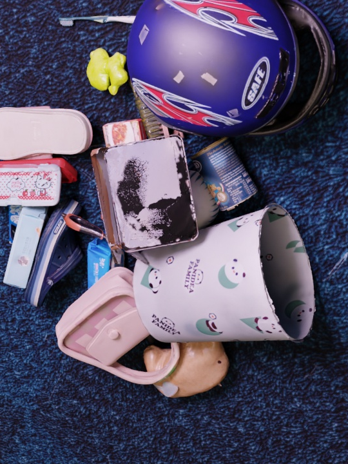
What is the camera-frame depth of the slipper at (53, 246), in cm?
121.9
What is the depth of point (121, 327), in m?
1.093
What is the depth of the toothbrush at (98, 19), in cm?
105.6
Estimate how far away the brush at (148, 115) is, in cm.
104.8
